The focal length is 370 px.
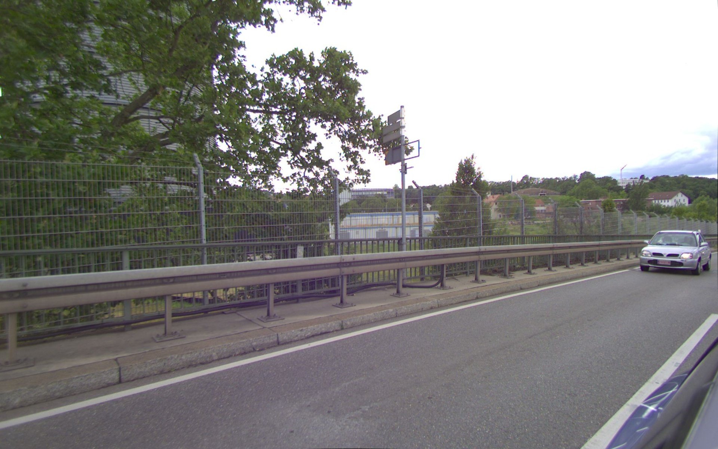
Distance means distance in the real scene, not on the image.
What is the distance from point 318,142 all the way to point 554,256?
7.68m

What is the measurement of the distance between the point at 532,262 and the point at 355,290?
19.9 metres

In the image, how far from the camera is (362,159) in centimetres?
987

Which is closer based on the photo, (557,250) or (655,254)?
(557,250)

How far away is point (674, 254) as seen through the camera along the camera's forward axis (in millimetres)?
12215

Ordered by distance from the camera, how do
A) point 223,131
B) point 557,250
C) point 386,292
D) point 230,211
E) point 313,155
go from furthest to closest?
point 386,292, point 557,250, point 313,155, point 223,131, point 230,211

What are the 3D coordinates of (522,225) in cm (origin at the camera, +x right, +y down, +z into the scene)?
(535, 17, 1184)

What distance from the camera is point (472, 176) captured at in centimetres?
1404

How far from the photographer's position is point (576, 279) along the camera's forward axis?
10.1m

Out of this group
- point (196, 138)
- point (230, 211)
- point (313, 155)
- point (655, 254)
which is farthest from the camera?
point (655, 254)

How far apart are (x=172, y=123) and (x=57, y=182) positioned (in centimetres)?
362

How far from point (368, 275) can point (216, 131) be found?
4.13 meters

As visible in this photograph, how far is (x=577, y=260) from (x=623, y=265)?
4.97 feet

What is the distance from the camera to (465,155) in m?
14.1

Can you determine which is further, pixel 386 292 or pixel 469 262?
pixel 386 292

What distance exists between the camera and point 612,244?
14.2 metres

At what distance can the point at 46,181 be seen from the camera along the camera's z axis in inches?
205

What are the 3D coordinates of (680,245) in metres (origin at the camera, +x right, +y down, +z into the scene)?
(10.83, 0.82, 12.34)

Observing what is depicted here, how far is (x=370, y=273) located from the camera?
24.7 feet

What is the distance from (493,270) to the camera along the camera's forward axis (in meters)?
9.91

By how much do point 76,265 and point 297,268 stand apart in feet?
9.89

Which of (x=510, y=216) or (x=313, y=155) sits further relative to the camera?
(x=510, y=216)

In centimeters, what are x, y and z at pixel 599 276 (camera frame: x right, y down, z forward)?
(711, 158, 1078)
